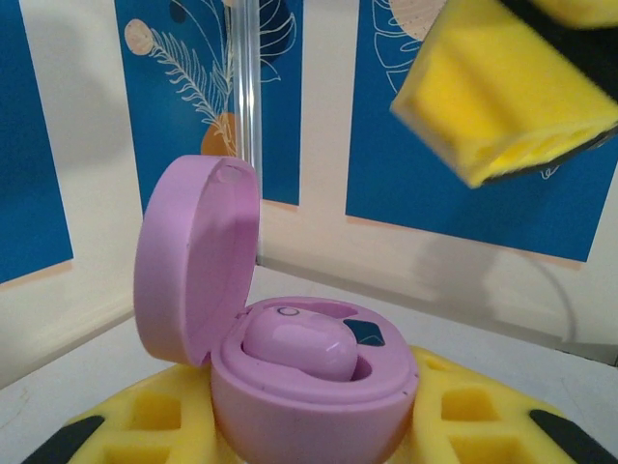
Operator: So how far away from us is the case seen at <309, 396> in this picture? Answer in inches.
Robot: In camera coordinates, the case seen at <309, 396> has a depth of 2.2 in.
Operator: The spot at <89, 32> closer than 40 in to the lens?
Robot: Yes.
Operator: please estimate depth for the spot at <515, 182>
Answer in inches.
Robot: Along the camera's viewing axis, the spot at <515, 182> is 24.0 in out.
